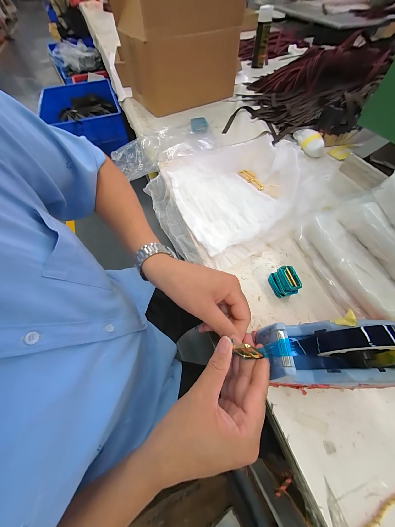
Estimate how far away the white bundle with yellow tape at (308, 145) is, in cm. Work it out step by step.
Edge pixels: (294, 139), (323, 139)
Real size ~ 8.9 cm
Size in the image = 323 - 294 = 29 px
Focal length ~ 190 px
Distance = focal length * real size / size in the image = 190 * 8.9 / 29 = 58.3 cm
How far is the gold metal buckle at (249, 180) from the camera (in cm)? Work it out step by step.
Edge pixels: (240, 170), (263, 189)
Real size ~ 8.0 cm
Size in the image = sqrt((263 - 240)**2 + (189 - 170)**2) = 30 px
Distance = focal length * real size / size in the image = 190 * 8.0 / 30 = 50.7 cm
